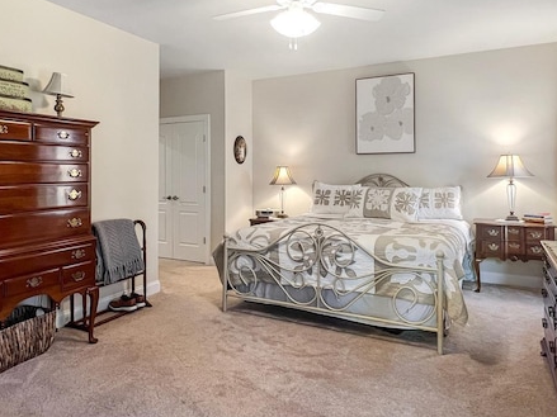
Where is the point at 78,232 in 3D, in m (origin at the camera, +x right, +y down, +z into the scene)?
(-1.46, 0.17, 3.09)

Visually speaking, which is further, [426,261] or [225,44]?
[225,44]

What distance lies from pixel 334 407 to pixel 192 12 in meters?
3.15

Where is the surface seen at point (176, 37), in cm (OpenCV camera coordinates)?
(-102, -173, 416)

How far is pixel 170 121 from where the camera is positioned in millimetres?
5947

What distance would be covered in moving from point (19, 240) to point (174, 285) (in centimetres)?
226

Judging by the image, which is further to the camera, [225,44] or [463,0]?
[225,44]

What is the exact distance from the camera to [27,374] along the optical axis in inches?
107

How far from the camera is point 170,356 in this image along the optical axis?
2981 mm

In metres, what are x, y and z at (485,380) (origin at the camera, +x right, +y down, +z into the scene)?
(1.25, 1.04, 2.63)

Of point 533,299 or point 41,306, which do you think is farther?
point 533,299

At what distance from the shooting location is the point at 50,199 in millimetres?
2890

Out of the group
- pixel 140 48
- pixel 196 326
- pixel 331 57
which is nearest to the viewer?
pixel 196 326

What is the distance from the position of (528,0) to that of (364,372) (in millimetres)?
3124

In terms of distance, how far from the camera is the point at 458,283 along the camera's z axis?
308cm

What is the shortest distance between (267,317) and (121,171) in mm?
1940

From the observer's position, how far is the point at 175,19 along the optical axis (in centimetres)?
367

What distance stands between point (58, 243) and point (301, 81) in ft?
13.1

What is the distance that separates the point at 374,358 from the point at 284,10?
8.07 feet

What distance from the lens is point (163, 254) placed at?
6259mm

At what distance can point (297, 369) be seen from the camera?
2778 millimetres

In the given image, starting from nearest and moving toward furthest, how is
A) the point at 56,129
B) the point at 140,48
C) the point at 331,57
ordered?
the point at 56,129 → the point at 140,48 → the point at 331,57

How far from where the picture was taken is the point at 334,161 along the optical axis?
5.66 metres
